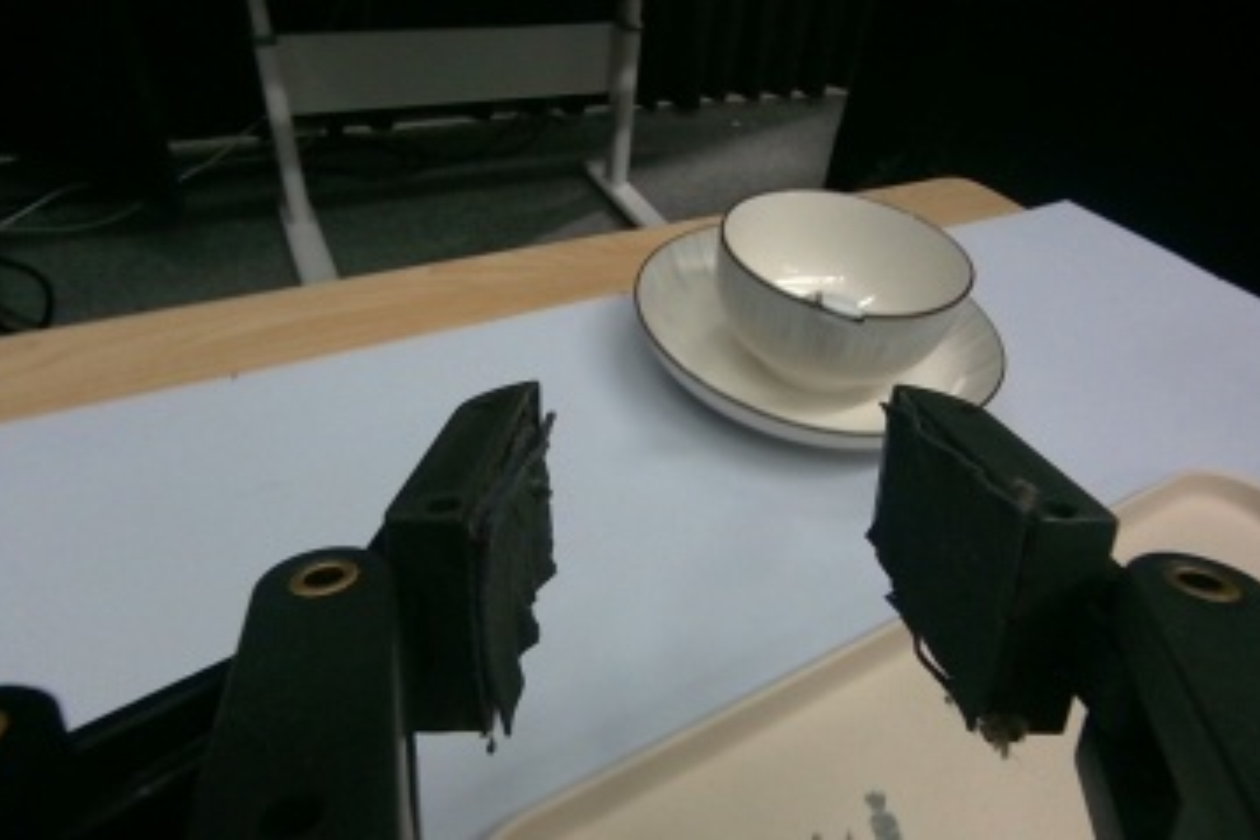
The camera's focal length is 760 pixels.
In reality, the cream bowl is 10 cm wide.
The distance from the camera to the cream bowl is 39 cm.
